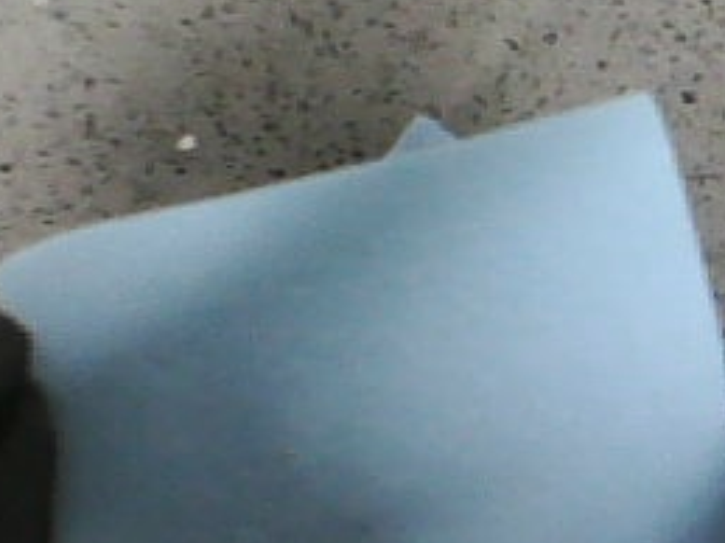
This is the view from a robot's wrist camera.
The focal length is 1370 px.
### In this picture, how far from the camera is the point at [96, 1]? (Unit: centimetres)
27cm.

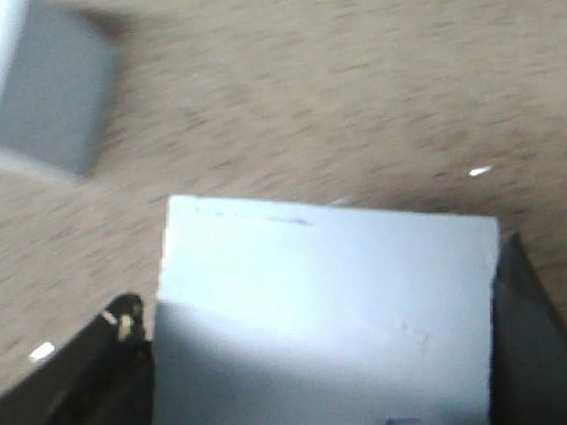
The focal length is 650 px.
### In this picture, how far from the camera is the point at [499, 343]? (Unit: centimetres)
10cm.

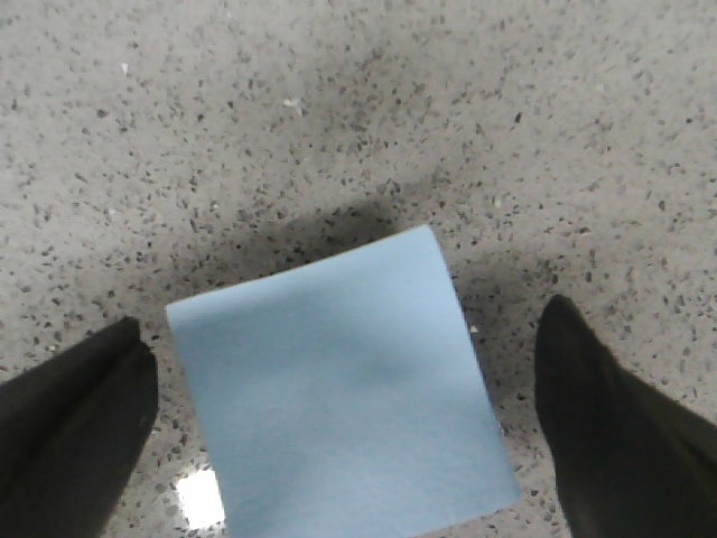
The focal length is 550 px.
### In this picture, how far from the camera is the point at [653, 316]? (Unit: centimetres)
17cm.

